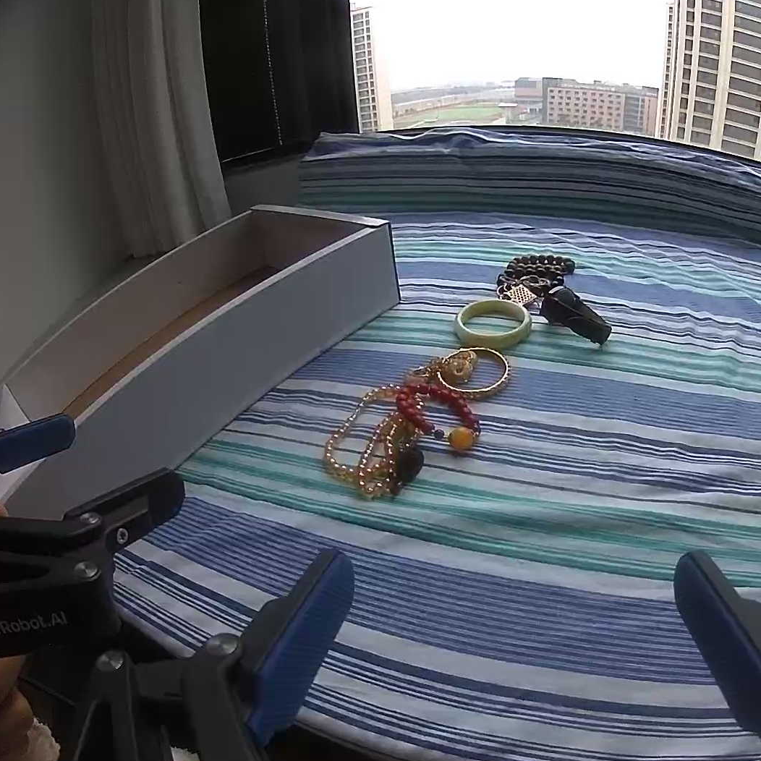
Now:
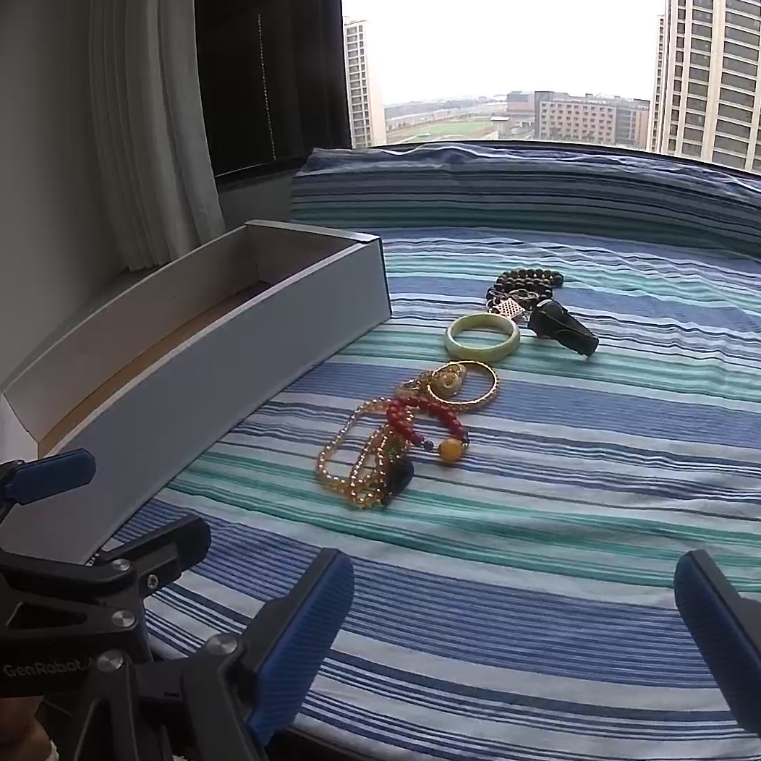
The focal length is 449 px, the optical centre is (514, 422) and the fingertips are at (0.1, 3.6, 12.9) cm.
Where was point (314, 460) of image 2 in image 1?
[321, 448]
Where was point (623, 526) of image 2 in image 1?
[636, 519]
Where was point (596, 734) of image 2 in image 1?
[608, 731]
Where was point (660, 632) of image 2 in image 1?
[675, 627]
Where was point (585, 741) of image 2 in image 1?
[596, 738]
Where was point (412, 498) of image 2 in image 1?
[423, 487]
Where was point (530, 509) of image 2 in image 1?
[542, 500]
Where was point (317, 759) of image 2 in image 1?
[326, 750]
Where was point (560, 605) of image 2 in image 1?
[573, 599]
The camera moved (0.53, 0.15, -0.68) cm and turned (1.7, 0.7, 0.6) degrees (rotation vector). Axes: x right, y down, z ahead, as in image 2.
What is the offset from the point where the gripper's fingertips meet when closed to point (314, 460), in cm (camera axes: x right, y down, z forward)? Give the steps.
Match in image 1: (321, 448)
Lens distortion: small
Corrected for the turn = (321, 448) rotated by (-1.7, -0.7, -0.6) degrees = (314, 464)
Disparity in y = 464 − 460 = 4 px, too small to triangulate
Estimated depth ≈ 33.0 cm
Right of the camera ≈ -15.9 cm
Down from the camera ≈ 3.0 cm
Offset = (right, down, depth) − fingertips = (-15.9, 3.0, 33.0) − (0.1, 3.6, 12.9) = (-16.0, -0.6, 20.1) cm
Between the fingers? no
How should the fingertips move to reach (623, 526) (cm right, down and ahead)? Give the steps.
Match in image 1: (636, 519)
Lens distortion: small
Corrected for the turn = (636, 519) rotated by (-1.7, -0.7, -0.6) degrees = (632, 531)
Disparity in x = 632 − 623 = 9 px, too small to triangulate
Estimated depth ≈ 30.0 cm
Right of the camera ≈ 7.6 cm
Down from the camera ≈ 7.3 cm
Offset = (right, down, depth) − fingertips = (7.6, 7.3, 30.0) − (0.1, 3.6, 12.9) = (7.5, 3.7, 17.1) cm
Between the fingers? no
